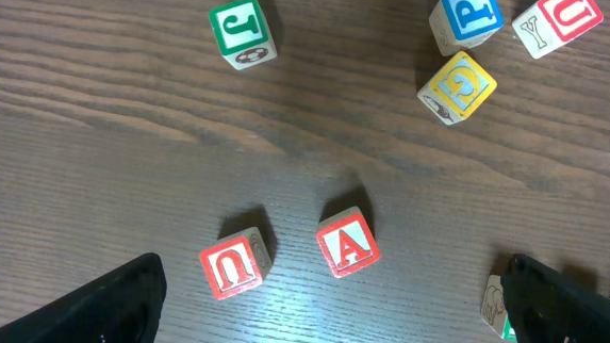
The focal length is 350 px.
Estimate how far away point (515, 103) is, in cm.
23.0
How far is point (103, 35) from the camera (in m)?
0.238
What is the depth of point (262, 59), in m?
0.227
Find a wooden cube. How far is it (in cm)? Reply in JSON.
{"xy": [236, 261], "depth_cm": 20.0}
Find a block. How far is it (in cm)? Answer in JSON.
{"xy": [565, 13], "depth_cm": 20.1}
